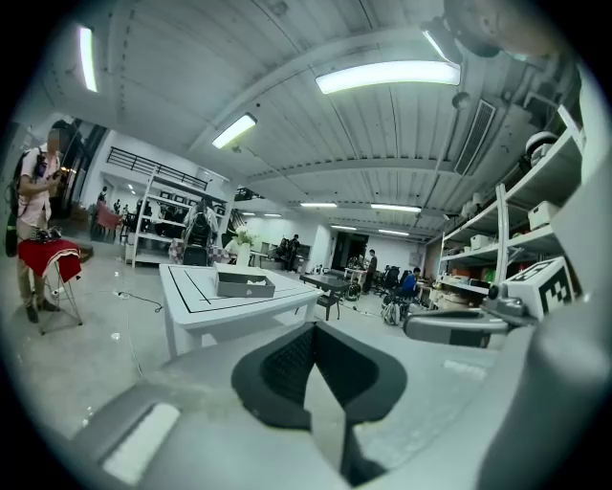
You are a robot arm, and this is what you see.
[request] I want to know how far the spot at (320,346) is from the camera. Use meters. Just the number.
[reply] 0.09
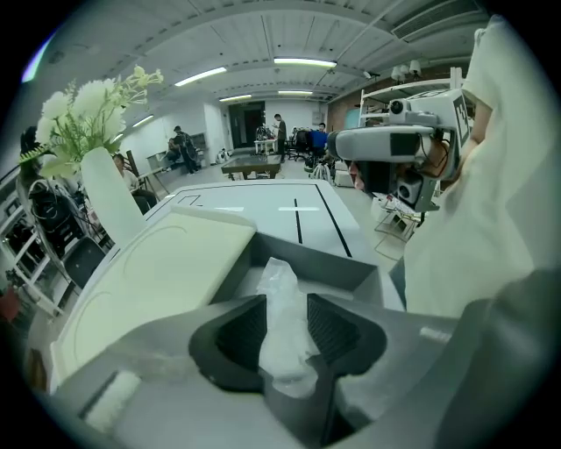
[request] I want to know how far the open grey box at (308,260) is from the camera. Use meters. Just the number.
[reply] 0.13
